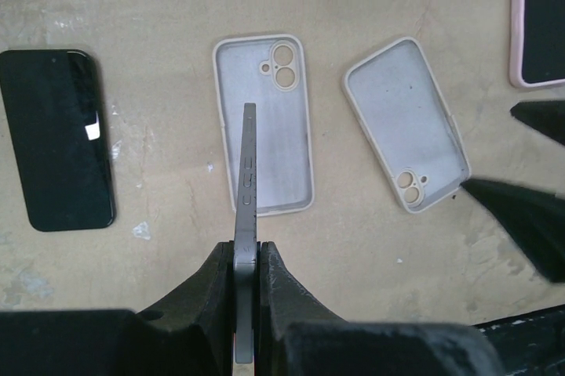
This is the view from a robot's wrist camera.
[INFO] the bare black phone at pixel (55, 139) width (real) (millimetres): 72
[INFO] the bare black phone at pixel (55, 139) size along longest axis (millimetres): 145
[INFO] the bare black phone at pixel (55, 139) z distance from camera (millimetres): 271
[INFO] the grey phone at pixel (247, 172) compared to the pink case, nearer: grey phone
